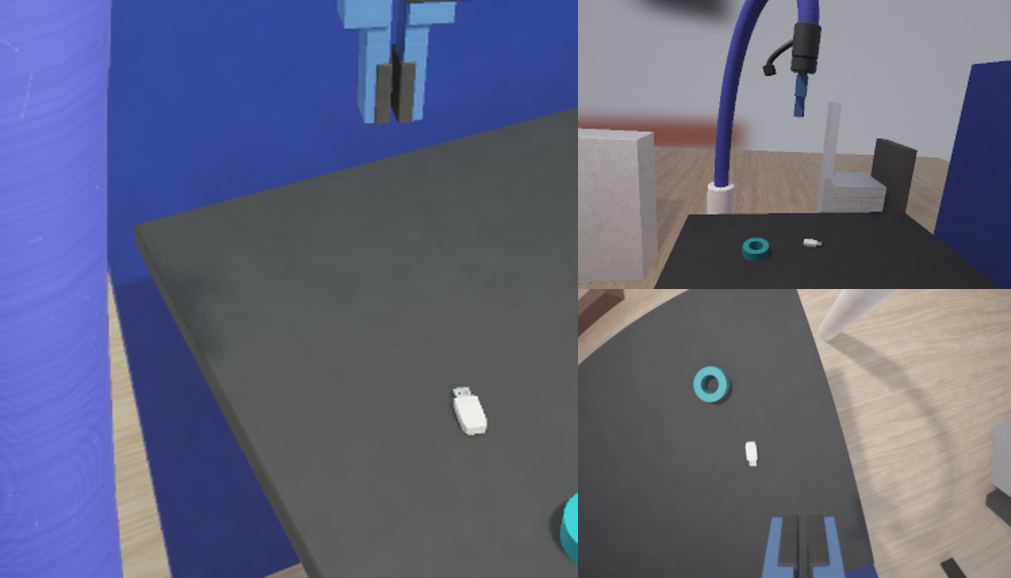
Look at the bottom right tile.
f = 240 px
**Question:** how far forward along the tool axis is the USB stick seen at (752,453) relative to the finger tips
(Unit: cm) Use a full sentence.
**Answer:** Moving straight along its axis, the tool tip reaches the level of the USB stick seen at (752,453) after 28.6 cm.

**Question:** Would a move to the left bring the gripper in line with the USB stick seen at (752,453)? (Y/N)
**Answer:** Y.

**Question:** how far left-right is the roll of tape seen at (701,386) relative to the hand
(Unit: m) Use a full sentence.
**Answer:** The left/right displacement of the roll of tape seen at (701,386) relative to the tool tip is 0.164 m left.

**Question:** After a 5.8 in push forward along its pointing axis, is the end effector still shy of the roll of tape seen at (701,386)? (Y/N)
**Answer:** Y.

